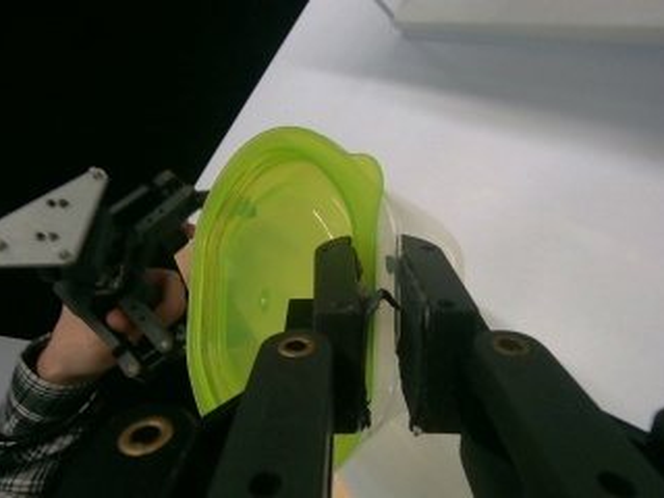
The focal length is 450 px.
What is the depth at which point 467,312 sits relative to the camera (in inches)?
3.08

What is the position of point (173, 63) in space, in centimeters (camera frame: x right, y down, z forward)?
(-37.0, -43.3, 104.9)

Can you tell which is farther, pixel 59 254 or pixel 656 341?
pixel 59 254

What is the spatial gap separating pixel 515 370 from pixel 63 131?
1171mm

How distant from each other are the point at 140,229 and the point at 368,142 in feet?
0.55

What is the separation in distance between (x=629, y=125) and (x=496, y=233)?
0.07 meters

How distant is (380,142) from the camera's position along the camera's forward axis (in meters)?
0.31

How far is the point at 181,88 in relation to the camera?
42.63 inches

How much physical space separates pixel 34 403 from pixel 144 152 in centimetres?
85.9

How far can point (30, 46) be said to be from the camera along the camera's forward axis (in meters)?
0.91

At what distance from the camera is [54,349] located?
0.34 metres

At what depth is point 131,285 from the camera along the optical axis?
28.9cm

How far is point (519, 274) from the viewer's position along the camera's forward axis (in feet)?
0.66

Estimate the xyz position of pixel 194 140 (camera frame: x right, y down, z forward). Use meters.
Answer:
(-0.352, -0.278, 1.151)

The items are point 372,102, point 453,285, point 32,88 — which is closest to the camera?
point 453,285

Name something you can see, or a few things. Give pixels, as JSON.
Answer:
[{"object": "green lid", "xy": [270, 250]}]

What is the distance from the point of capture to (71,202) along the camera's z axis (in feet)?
0.83

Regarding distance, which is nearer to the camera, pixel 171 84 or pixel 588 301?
pixel 588 301
